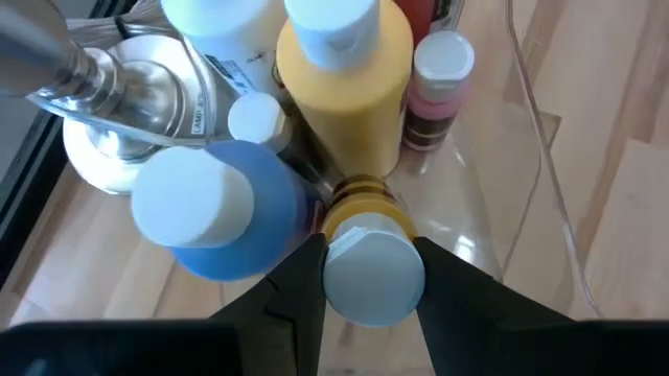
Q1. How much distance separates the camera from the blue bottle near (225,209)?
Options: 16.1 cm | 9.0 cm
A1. 9.0 cm

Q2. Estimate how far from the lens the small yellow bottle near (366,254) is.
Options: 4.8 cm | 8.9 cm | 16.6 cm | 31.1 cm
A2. 8.9 cm

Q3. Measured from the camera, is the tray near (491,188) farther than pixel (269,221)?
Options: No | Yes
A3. Yes

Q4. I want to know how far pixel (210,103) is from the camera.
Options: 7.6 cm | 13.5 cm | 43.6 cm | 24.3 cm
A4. 24.3 cm

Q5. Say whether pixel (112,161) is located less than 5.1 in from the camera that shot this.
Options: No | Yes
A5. No

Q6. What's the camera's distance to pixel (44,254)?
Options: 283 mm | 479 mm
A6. 283 mm

